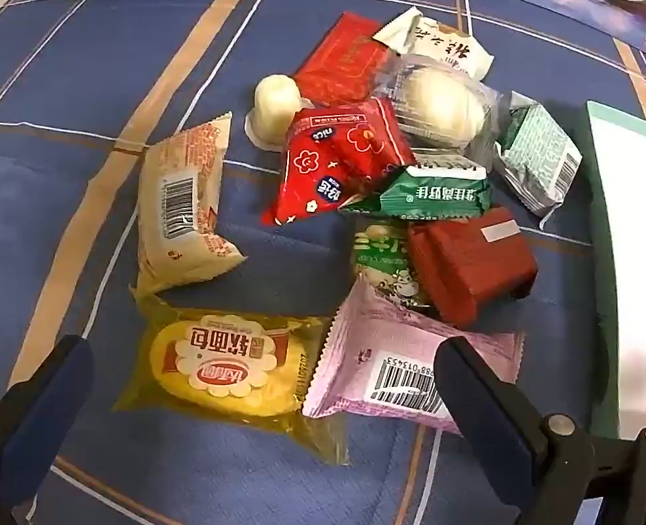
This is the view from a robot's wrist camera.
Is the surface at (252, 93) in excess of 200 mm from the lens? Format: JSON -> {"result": true}
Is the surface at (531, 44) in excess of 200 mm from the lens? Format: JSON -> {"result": true}
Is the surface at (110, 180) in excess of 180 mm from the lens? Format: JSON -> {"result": true}
